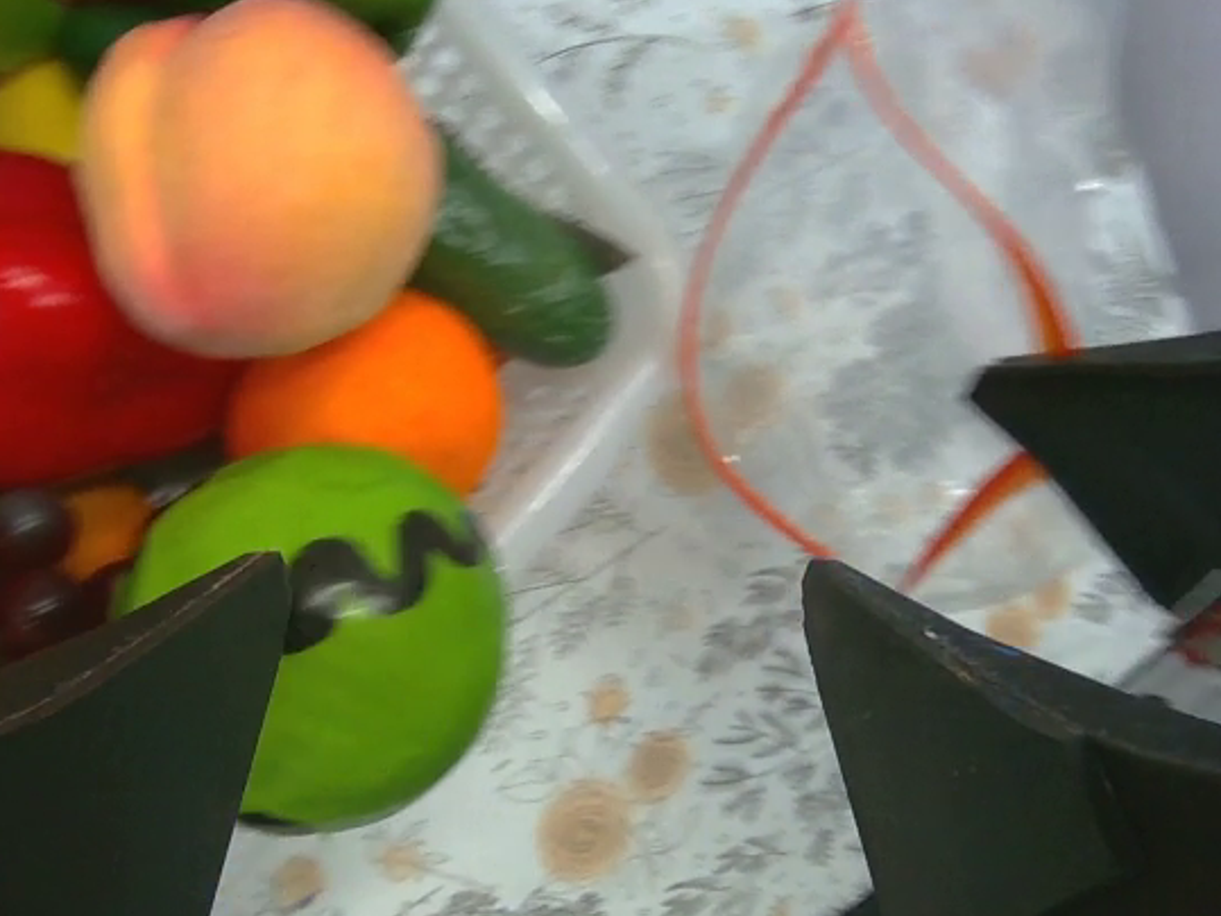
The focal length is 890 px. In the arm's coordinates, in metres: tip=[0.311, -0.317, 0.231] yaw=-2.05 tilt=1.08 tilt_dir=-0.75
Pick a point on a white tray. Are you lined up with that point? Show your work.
White tray: at (571, 418)
Spot straight below the gripper: (475, 581)
Gap right in the image ≈ 0.059 m
Gap up in the image ≈ 0.051 m
Image right, in the arm's axes = (cos(yaw), sin(yaw)) = (cos(-2.05), sin(-2.05)) = (-0.461, -0.887)
Image up, in the arm's axes = (-sin(yaw), cos(yaw)) = (0.887, -0.461)
Move = gap right * image right + gap up * image up = 0.059 * (-0.461, -0.887) + 0.051 * (0.887, -0.461) = (0.018, -0.076) m
Target = tip + move = (0.311, -0.317) + (0.018, -0.076) = (0.329, -0.393) m
Distance to move = sqrt(0.018^2 + (-0.076)^2) = 0.078 m
Lined up (within 0.02 m)? 0.078 >= 0.02, so no
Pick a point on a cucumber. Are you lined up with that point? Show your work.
Cucumber: at (519, 270)
Spot straight below the gripper: (475, 581)
Gap right in the image ≈ 0.035 m
Gap up in the image ≈ 0.090 m
Image right, in the arm's axes = (cos(yaw), sin(yaw)) = (cos(-2.05), sin(-2.05)) = (-0.461, -0.887)
Image up, in the arm's axes = (-sin(yaw), cos(yaw)) = (0.887, -0.461)
Move = gap right * image right + gap up * image up = 0.035 * (-0.461, -0.887) + 0.090 * (0.887, -0.461) = (0.064, -0.073) m
Target = tip + move = (0.311, -0.317) + (0.064, -0.073) = (0.375, -0.390) m
Distance to move = sqrt(0.064^2 + (-0.073)^2) = 0.097 m
Lined up (within 0.02 m)? 0.097 >= 0.02, so no
